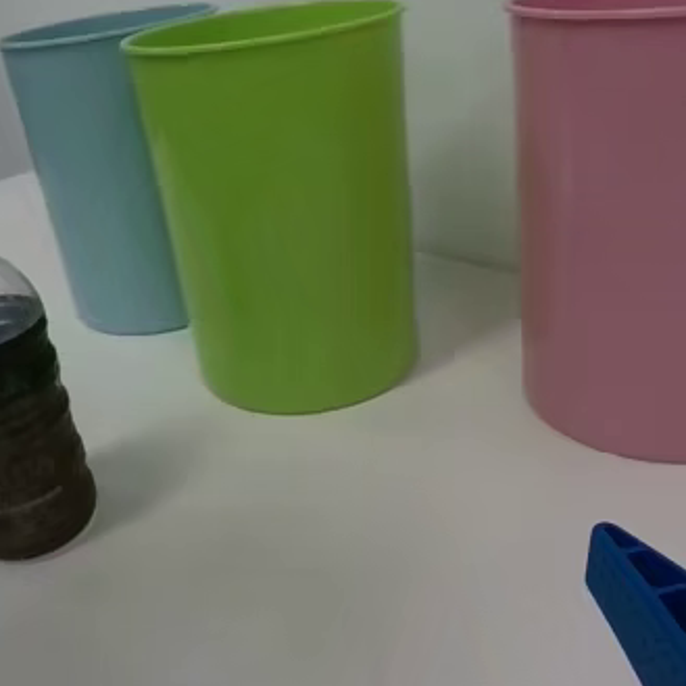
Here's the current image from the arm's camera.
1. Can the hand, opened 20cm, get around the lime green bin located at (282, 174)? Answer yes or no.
Yes.
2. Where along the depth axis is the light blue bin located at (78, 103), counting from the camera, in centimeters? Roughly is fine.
Somewhere near 55cm.
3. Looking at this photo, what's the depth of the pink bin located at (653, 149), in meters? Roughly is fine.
Looks like 0.36m.
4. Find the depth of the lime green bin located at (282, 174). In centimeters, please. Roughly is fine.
About 44cm from the camera.
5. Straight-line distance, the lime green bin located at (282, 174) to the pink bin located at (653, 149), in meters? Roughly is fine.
~0.18m
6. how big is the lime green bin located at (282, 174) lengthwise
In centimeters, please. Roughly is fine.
My estimate is 28cm.
